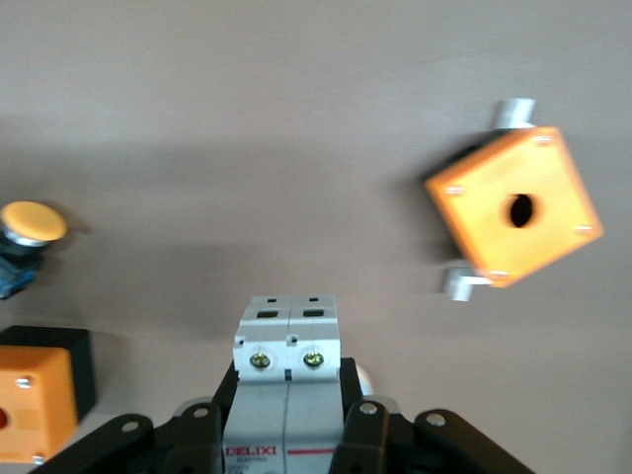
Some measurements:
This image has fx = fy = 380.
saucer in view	false
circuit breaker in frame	true
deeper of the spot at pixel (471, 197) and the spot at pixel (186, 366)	the spot at pixel (186, 366)
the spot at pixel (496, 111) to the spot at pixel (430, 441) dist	0.25 m
